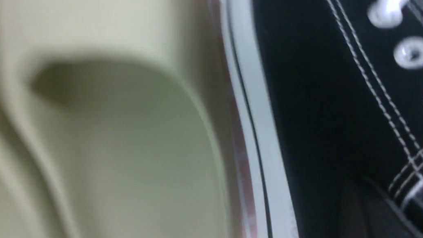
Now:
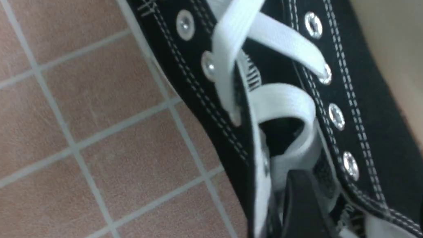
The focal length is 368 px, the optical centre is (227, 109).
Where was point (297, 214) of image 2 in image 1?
on the gripper
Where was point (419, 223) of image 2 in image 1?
on the gripper
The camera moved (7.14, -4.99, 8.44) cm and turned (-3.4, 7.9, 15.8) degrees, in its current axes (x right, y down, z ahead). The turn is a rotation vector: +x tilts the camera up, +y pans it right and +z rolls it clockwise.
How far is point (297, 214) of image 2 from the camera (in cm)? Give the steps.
In image 1: it moves with the camera, so can't triangulate
Depth ≈ 9.1 cm
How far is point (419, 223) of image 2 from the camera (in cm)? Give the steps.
In image 1: it moves with the camera, so can't triangulate
Depth ≈ 11.6 cm
